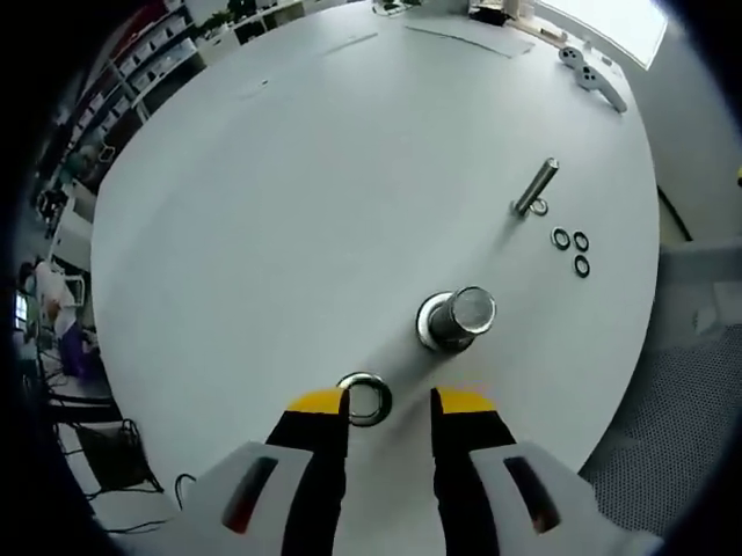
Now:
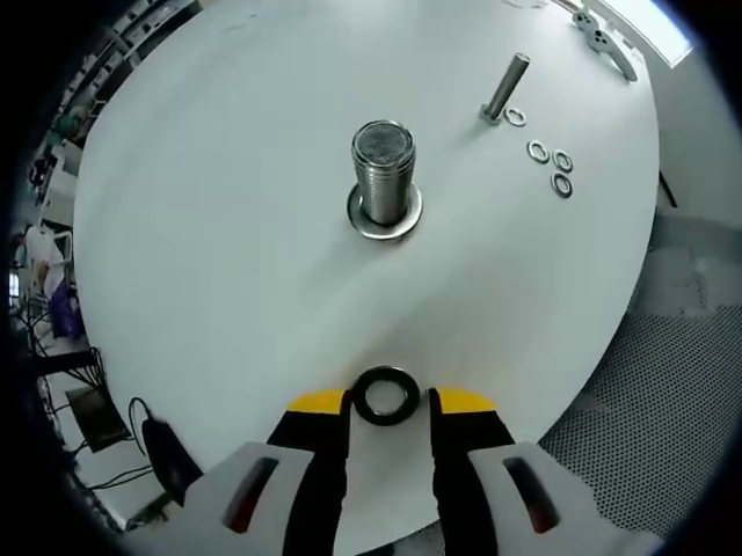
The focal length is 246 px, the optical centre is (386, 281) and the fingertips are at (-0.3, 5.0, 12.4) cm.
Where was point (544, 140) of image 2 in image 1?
[563, 224]
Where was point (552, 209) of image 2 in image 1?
[573, 289]
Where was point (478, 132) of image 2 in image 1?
[509, 230]
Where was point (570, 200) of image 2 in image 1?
[589, 279]
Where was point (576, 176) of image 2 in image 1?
[591, 252]
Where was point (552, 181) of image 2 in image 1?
[573, 264]
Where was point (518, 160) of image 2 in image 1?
[544, 249]
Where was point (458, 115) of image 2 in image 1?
[488, 214]
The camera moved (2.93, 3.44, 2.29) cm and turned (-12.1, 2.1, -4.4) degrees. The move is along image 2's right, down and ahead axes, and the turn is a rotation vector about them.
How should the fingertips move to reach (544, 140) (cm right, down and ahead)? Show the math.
In image 1: (563, 224)
Lens distortion: too large to triangulate
Estimated depth ≈ 13.3 cm
Right of the camera ≈ 11.8 cm
Down from the camera ≈ -10.6 cm
From the fingertips = (right, down, depth) - fingertips = (11.8, -10.6, 13.3) - (-0.3, 5.0, 12.4) = (12.1, -15.6, 0.9) cm
Is that point where the fingertips would close? no
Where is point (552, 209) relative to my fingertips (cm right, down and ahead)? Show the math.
In image 1: (573, 289)
Lens distortion: too large to triangulate
Estimated depth ≈ 12.9 cm
Right of the camera ≈ 10.9 cm
Down from the camera ≈ -4.8 cm
From the fingertips = (right, down, depth) - fingertips = (10.9, -4.8, 12.9) - (-0.3, 5.0, 12.4) = (11.2, -9.8, 0.5) cm
Is that point where the fingertips would close? no
